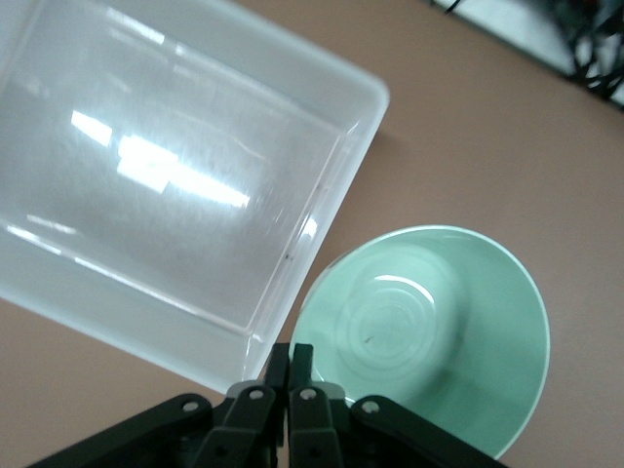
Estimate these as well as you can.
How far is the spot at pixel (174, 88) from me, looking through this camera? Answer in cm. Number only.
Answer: 34
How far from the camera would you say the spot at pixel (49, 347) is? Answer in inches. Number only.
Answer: 13
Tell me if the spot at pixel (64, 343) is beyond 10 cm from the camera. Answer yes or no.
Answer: yes
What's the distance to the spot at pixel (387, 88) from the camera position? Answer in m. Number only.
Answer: 0.36
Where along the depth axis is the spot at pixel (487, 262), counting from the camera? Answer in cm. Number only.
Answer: 18
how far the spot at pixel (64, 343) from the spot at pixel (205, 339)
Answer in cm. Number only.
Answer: 14
